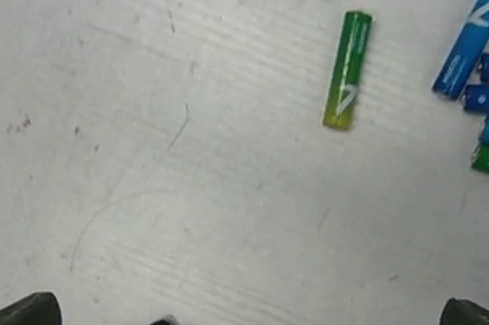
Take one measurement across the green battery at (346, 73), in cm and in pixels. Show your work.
Real span: about 4.3 cm
Edge pixels: (335, 129), (360, 11)
Apparent span = sqrt((360 - 335)^2 + (129 - 11)^2) = 121 px
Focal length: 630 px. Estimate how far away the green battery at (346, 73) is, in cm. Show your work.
Depth = focal length * real span / apparent span = 630 * 4.3 / 121 = 22.4 cm
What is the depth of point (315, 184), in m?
0.25
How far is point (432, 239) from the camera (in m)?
0.24
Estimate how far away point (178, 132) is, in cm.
25.6
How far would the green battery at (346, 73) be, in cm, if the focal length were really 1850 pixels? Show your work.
Depth = focal length * real span / apparent span = 1850 * 4.3 / 121 = 65.7 cm
